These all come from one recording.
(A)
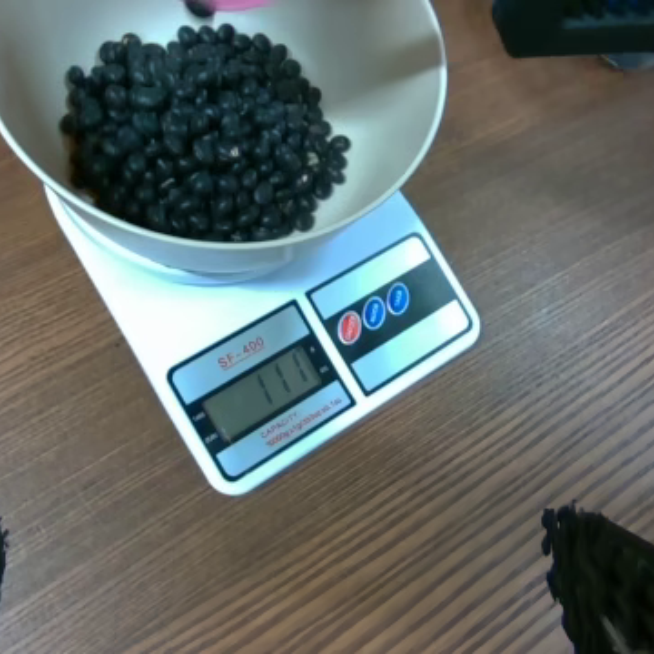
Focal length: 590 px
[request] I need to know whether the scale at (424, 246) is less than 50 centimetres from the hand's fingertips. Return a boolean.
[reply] True
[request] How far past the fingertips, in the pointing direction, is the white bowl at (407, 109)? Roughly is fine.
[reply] 18 centimetres
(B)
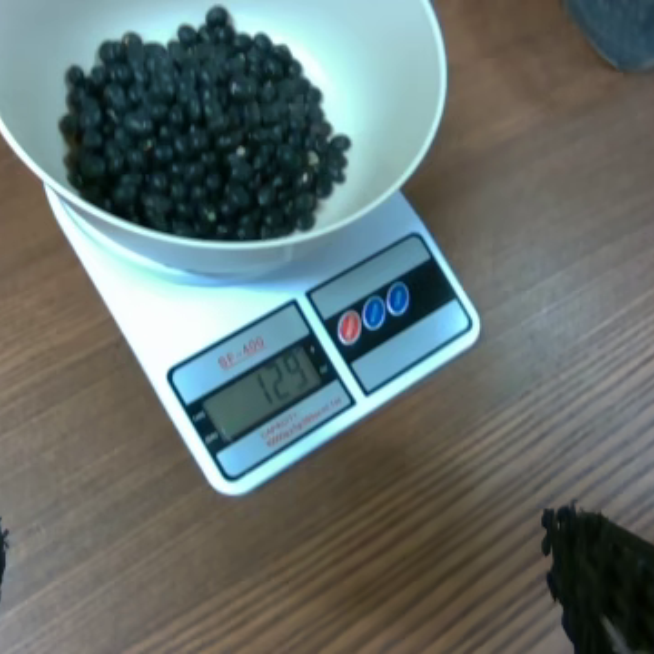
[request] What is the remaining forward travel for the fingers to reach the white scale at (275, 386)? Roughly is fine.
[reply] 15 centimetres
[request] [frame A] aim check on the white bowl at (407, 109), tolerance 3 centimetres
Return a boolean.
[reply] False
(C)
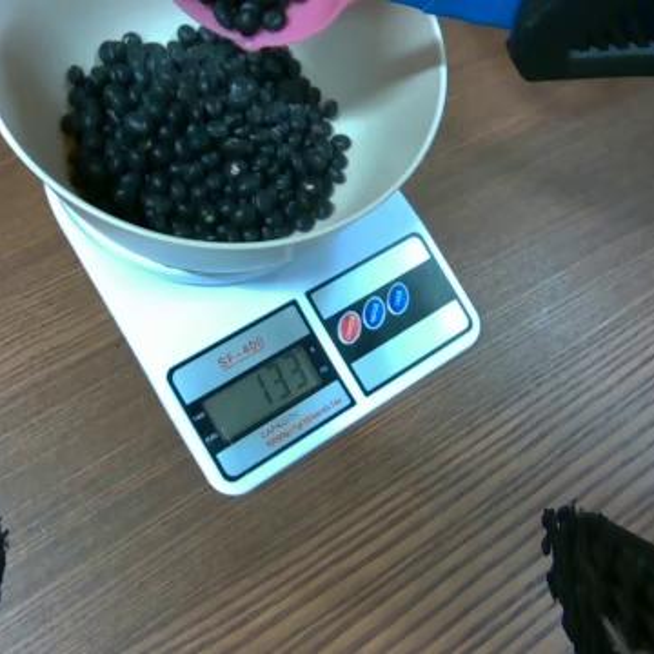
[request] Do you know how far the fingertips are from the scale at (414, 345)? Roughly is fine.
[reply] 20 centimetres
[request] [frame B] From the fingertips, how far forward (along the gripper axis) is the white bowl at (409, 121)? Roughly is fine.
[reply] 17 centimetres
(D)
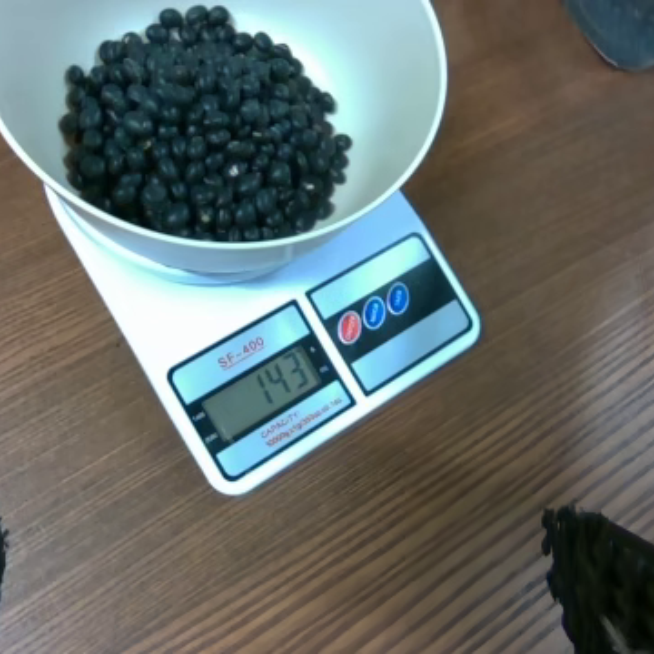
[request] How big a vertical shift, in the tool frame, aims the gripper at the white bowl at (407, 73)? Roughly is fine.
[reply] Up by 6 centimetres
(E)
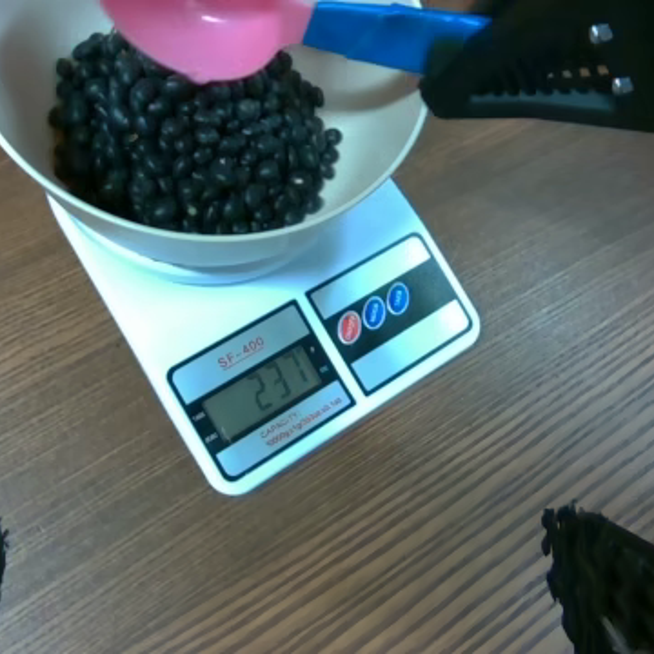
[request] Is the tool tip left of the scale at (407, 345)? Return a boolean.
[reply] True
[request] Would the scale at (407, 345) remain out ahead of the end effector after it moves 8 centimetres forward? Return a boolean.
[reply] True
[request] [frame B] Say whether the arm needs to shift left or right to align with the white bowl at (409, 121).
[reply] Right
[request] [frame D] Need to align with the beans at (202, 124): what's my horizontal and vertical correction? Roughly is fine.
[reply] Left by 4 centimetres, then up by 4 centimetres
